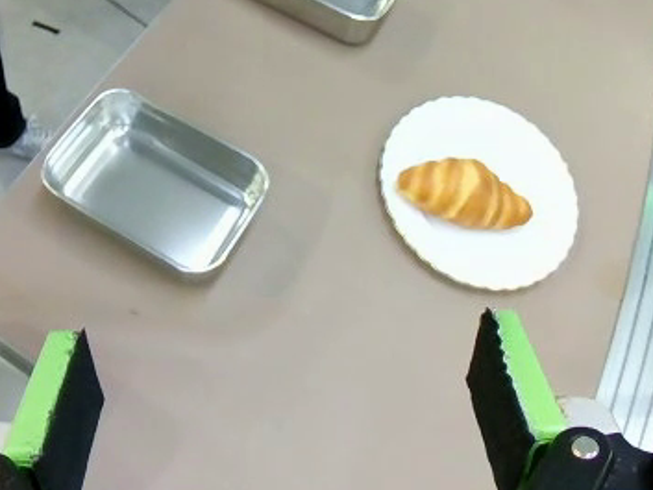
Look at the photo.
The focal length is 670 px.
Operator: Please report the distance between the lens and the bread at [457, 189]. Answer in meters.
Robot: 0.625 meters
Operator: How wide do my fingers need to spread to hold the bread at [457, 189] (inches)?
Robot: 2.6 inches
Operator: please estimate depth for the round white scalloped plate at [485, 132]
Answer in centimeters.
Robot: 69.9 centimeters
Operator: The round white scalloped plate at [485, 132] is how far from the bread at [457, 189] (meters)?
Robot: 0.112 meters
